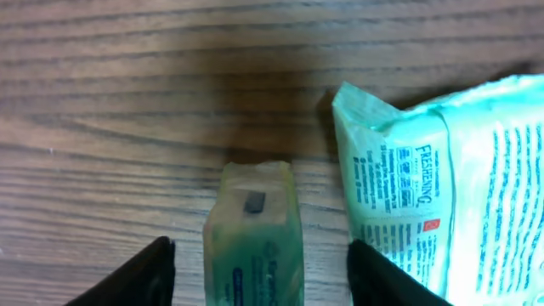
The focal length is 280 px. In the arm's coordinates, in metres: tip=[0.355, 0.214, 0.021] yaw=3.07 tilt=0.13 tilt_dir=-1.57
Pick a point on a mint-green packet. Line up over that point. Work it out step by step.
Mint-green packet: pixel (425, 187)
Where the gripper would land: (269, 252)
Gap right in the picture ≈ 0.048 m
Gap up in the picture ≈ 0.026 m
Picture right, in the arm's axes = (cos(yaw), sin(yaw)) = (cos(3.07), sin(3.07)) = (-0.997, 0.072)
Picture up, in the arm's axes = (-sin(yaw), cos(yaw)) = (-0.072, -0.997)
Move = gap right × picture right + gap up × picture up = 0.048 × (-0.997, 0.072) + 0.026 × (-0.072, -0.997) = (-0.050, -0.022) m
Target = tip + move = (0.355, 0.214) + (-0.050, -0.022) = (0.305, 0.192) m
Length of the move = √((-0.050)² + (-0.022)²) = 0.055 m
Lined up before the move (within 0.02 m)? 0.055 ≥ 0.02, so no
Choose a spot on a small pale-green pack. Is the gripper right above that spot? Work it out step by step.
Small pale-green pack: pixel (253, 225)
Where the gripper would land: (269, 252)
Gap right in the picture ≈ -0.004 m
Gap up in the picture ≈ 0.022 m
Picture right, in the arm's axes = (cos(yaw), sin(yaw)) = (cos(3.07), sin(3.07)) = (-0.997, 0.072)
Picture up, in the arm's axes = (-sin(yaw), cos(yaw)) = (-0.072, -0.997)
Move = gap right × picture right + gap up × picture up = -0.004 × (-0.997, 0.072) + 0.022 × (-0.072, -0.997) = (0.002, -0.022) m
Target = tip + move = (0.355, 0.214) + (0.002, -0.022) = (0.357, 0.192) m
Length of the move = √(0.002² + (-0.022)²) = 0.022 m
Lined up (within 0.02 m)? 0.022 ≥ 0.02, so no
